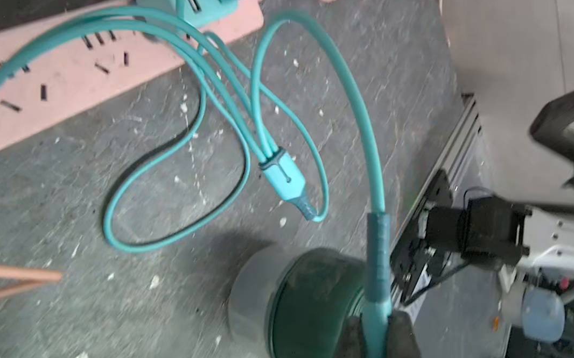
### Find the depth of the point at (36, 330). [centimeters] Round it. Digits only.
24

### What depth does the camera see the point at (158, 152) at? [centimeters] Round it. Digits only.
28

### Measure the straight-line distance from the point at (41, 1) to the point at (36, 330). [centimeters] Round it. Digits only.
17

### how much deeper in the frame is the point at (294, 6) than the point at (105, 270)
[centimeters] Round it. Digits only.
8

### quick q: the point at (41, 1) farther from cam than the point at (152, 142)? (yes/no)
no

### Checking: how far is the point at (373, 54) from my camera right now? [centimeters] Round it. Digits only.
44

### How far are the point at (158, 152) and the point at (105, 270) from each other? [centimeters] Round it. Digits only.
7

